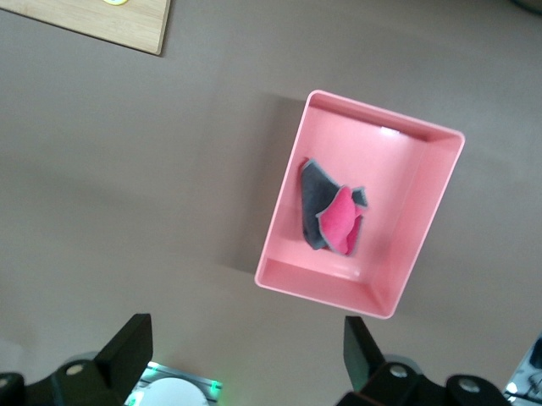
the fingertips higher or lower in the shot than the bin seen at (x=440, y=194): lower
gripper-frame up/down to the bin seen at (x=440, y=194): 4 cm up
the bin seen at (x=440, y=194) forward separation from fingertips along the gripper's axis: 34 cm
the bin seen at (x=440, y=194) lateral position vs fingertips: 27 cm to the right
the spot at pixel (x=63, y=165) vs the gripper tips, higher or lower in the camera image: higher
